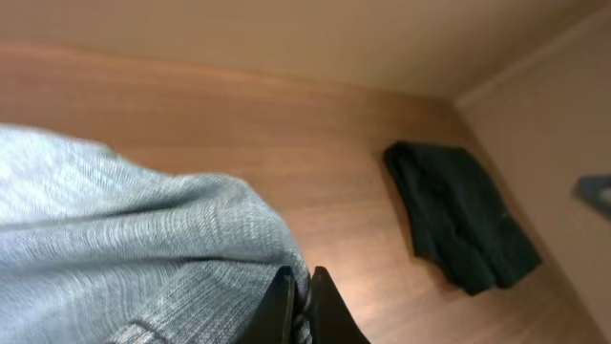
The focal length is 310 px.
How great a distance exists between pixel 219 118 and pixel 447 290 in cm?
41.1

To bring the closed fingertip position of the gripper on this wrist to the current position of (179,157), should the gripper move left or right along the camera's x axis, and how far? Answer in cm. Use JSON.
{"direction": "left", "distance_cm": 14.2}

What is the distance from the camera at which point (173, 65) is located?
41.2 centimetres

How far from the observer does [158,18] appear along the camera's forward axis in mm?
353

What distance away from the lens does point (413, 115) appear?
0.683 m

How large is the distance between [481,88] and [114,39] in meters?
0.808

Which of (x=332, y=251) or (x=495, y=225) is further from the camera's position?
(x=495, y=225)

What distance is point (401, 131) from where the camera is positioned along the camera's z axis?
0.622 m

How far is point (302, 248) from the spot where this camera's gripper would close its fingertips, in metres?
0.282

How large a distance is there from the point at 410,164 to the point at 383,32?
0.222 meters

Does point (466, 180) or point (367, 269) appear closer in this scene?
point (367, 269)

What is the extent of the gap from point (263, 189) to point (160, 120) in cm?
14.6

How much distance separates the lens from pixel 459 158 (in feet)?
1.880

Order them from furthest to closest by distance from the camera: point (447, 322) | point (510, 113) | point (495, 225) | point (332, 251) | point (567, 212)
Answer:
point (510, 113) > point (567, 212) > point (495, 225) > point (447, 322) > point (332, 251)

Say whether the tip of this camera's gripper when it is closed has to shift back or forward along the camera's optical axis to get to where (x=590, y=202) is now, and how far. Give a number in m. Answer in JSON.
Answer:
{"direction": "forward", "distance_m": 0.113}

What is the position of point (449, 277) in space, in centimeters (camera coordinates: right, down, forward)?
(21.7, 15.9, 46.8)

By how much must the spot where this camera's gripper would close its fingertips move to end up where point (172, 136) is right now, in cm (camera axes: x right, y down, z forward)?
(-15.5, -7.7, 26.4)

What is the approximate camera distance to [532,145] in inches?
28.06

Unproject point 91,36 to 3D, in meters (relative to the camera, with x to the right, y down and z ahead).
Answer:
(-0.241, -0.152, 0.343)

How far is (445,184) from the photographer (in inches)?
18.82

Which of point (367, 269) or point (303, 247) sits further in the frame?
point (367, 269)

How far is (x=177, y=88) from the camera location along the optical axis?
1.301ft

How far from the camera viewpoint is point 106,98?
0.341 meters

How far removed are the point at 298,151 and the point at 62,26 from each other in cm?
30.2

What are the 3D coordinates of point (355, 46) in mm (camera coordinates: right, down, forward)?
(83, -211, 517)

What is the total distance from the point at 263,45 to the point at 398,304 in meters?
0.400

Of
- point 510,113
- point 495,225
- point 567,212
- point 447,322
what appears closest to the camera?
point 447,322
